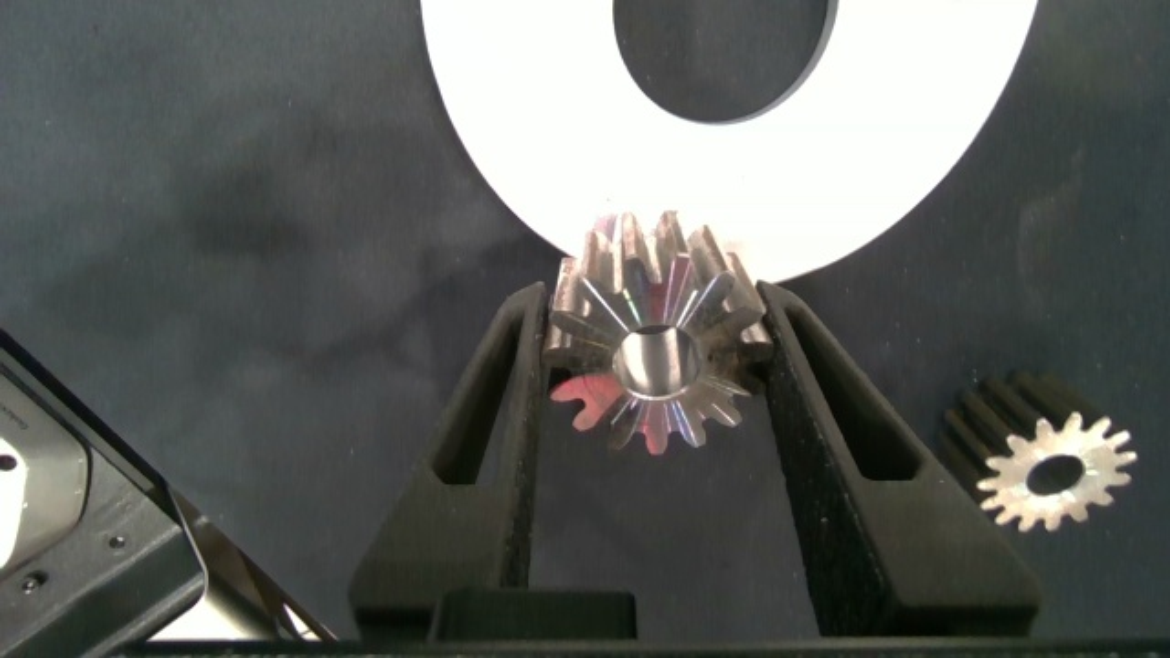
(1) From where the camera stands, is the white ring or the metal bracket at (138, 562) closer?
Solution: The nearer one is the white ring.
